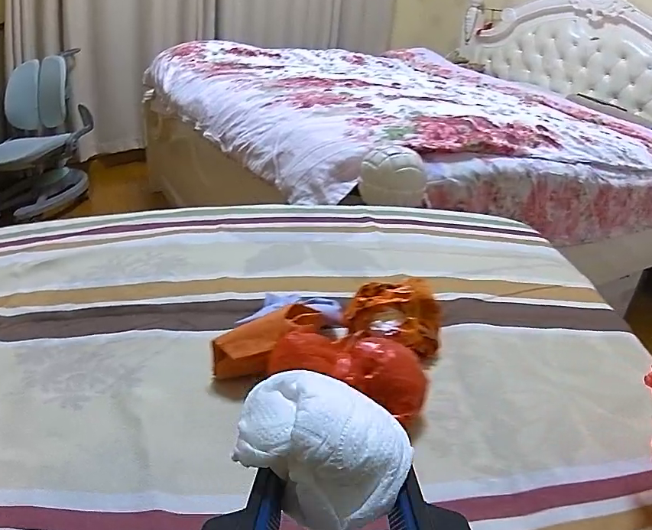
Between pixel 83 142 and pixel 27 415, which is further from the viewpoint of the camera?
pixel 83 142

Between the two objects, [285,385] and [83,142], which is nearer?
[285,385]

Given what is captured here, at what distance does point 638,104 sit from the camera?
6.076 ft

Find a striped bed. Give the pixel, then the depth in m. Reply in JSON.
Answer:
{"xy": [19, 383], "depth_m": 0.216}

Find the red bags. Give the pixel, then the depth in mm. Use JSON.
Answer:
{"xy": [364, 367], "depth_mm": 201}

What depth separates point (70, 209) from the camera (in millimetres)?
2026

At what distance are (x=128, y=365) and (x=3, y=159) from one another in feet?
6.959

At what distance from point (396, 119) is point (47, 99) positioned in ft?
6.495

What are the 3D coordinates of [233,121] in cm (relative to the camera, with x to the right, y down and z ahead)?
(-19.4, -31.3, 96.2)

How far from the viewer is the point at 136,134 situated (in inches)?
102.84

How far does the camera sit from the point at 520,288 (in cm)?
33.6

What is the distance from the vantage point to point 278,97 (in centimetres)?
97.8

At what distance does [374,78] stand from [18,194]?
1867 mm

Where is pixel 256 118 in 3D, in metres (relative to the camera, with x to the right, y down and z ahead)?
(-0.135, -0.292, 0.891)

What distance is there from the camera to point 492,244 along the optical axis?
40.6 centimetres

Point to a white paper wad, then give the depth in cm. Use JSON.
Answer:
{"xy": [318, 451], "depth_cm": 9.7}

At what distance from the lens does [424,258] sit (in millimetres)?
362

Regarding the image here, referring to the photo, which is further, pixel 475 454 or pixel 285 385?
pixel 475 454

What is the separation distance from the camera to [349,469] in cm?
9.7

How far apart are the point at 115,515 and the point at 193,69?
1.597m
